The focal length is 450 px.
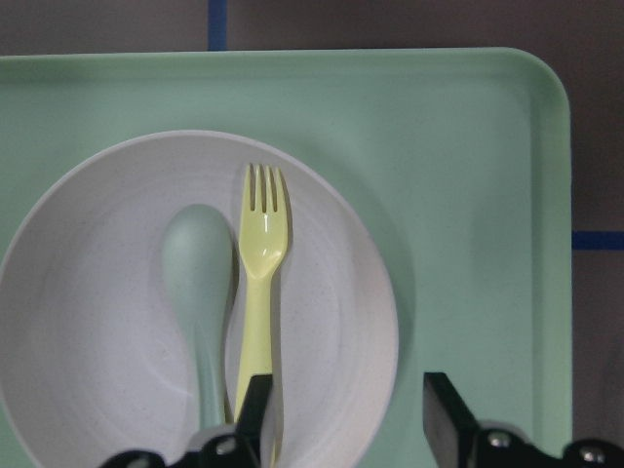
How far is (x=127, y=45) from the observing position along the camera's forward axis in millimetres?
245

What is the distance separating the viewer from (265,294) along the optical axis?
233 mm

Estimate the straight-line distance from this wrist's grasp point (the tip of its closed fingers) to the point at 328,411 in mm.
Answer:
80

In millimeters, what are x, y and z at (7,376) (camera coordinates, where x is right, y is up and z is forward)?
(-150, -69, 221)

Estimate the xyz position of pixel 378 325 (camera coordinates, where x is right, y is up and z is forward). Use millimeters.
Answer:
(33, -45, 226)

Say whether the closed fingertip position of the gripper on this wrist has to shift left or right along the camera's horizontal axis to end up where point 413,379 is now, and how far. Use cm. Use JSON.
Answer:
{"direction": "right", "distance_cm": 4.1}

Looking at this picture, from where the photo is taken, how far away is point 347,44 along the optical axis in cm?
24.2

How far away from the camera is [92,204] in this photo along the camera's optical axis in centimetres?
23.0

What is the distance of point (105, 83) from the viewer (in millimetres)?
245

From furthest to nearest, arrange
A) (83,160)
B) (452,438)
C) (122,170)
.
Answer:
(83,160) > (122,170) > (452,438)

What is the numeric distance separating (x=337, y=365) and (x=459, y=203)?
0.350ft

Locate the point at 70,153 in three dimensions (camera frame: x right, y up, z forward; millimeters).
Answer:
(-132, 45, 246)

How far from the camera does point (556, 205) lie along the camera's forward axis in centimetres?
23.5

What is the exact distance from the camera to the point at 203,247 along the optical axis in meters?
0.23

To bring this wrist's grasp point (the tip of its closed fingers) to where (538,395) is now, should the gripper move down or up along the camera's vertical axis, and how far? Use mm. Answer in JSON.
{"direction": "down", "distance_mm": 26}

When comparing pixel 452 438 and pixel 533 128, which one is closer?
pixel 452 438

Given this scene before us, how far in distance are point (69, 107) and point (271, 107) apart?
110 mm

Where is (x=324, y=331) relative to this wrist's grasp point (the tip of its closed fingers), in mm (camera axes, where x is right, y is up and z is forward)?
(-6, 7, 77)

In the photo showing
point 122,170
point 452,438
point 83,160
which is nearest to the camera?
point 452,438

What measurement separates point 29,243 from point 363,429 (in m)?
0.19

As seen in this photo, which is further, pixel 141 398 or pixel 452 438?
pixel 141 398

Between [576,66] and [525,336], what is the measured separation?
14.6 centimetres

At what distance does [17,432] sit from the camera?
217 mm

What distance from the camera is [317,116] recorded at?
0.24m

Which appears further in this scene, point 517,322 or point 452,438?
point 517,322

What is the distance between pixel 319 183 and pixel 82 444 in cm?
17.9

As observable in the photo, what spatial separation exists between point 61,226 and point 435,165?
0.640 feet
